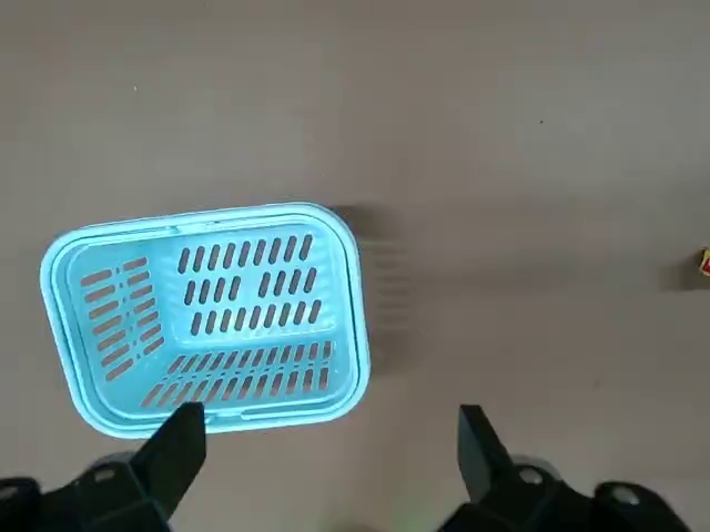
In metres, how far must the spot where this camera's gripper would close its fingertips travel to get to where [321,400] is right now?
0.331

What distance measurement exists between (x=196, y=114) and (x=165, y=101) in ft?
0.143

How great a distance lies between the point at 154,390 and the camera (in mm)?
530

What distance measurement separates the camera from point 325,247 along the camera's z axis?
60.2 cm

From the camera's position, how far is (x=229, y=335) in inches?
24.86

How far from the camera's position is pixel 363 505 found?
27.44 inches

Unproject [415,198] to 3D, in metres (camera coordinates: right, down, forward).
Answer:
(0.080, -0.100, 0.591)

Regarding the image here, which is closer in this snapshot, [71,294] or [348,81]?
[71,294]

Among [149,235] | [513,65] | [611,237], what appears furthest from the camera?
[611,237]

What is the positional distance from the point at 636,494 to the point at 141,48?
664mm

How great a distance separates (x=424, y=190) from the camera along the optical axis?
58.8cm

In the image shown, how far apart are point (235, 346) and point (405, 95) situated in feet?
1.379

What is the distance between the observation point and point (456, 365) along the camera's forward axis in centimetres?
64.3

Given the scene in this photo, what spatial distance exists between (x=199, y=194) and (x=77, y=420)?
1.349 ft

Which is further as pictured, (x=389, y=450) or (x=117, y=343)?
(x=389, y=450)

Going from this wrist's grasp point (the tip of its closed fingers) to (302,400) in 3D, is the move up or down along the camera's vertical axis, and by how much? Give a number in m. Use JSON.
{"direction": "down", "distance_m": 0.092}

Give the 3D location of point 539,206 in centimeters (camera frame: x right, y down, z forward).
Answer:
(25.2, -9.0, 59.2)

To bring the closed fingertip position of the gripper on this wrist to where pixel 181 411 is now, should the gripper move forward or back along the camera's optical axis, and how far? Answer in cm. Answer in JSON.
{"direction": "back", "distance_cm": 2.6}

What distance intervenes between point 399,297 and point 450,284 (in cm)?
7.5

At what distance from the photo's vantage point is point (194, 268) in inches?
24.01

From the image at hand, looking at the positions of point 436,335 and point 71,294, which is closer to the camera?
point 71,294

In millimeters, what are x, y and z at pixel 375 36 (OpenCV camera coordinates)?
(24, -302, 547)

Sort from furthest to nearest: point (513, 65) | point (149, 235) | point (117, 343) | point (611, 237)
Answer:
point (611, 237) > point (513, 65) > point (117, 343) > point (149, 235)

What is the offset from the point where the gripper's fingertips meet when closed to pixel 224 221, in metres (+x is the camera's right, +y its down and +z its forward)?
(-0.122, -0.101, 0.266)

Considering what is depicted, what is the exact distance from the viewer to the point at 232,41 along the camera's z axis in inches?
21.61

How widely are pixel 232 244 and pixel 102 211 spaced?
0.187 meters

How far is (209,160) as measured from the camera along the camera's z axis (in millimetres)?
581
